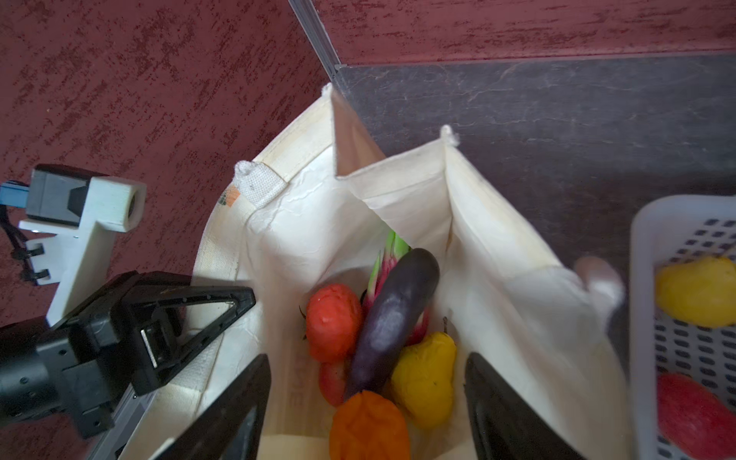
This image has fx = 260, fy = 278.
Is a rightward sweep from the image centre the one that risks meeting the open bag at pixel (497, 222)?
1) no
2) yes
=> 2
Which side of the photo, top or bottom, should a crop start from so that the dragon fruit at pixel (388, 247) disappears before the yellow fruit at pixel (423, 378)?
1) top
2) bottom
=> 1
